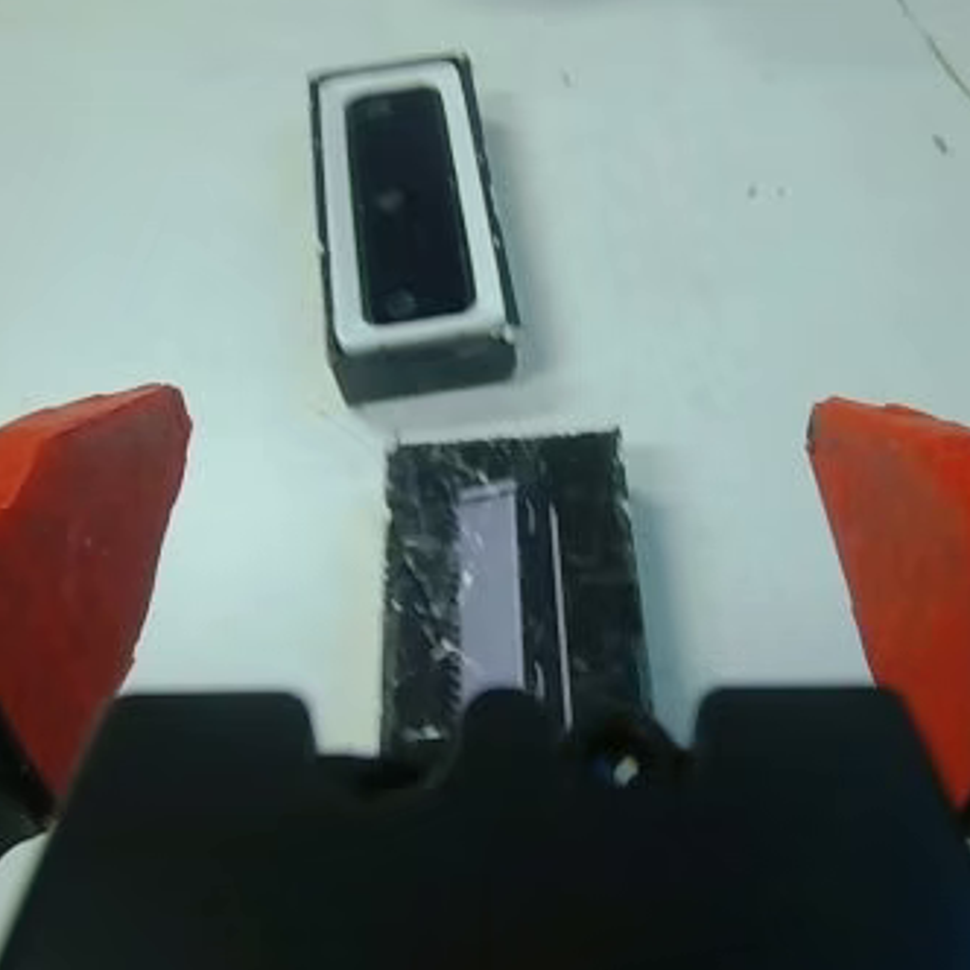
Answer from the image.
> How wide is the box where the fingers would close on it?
5.0 centimeters.
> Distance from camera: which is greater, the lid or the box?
The box.
